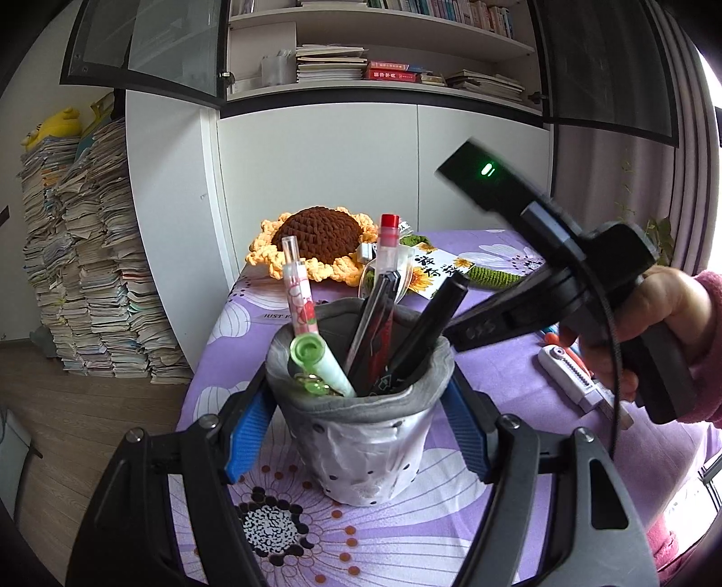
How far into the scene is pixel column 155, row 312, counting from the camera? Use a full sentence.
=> In camera coordinates, pixel column 155, row 312 has a depth of 73.0 cm.
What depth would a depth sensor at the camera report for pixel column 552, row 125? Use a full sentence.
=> The distance between the lens and pixel column 552, row 125 is 65.7 cm.
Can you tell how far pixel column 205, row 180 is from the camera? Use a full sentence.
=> The scene depth at pixel column 205, row 180 is 52.9 cm.
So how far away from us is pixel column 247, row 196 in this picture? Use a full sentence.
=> The depth of pixel column 247, row 196 is 62.7 cm.
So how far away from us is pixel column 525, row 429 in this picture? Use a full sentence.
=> From the lens, pixel column 525, row 429 is about 6.6 cm away.
